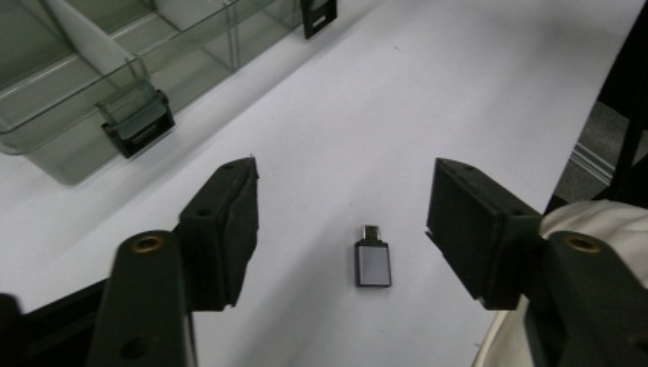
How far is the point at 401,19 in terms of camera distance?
22.3cm

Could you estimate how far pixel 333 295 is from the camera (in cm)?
13.7

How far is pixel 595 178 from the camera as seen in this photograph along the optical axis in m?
1.169

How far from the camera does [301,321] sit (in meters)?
0.130

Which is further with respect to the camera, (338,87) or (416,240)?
(338,87)

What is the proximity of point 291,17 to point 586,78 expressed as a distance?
205 mm

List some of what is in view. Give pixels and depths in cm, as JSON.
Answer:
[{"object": "small grey USB adapter", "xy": [375, 260], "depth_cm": 14.0}]

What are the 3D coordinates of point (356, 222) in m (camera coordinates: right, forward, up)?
(0.016, 0.153, -0.018)

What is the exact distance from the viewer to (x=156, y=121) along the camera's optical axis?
0.475 ft

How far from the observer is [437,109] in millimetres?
192

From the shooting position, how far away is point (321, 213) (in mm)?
152

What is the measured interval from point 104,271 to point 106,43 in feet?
0.290

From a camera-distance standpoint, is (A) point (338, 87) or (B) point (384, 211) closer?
(B) point (384, 211)

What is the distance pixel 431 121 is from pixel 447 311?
101 millimetres

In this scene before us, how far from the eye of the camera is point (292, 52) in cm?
19.3

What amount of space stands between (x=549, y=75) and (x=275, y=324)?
0.768 ft

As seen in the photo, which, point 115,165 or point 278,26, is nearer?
point 115,165

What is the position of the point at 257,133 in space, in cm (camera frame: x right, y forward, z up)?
(-3.2, 16.5, 2.4)
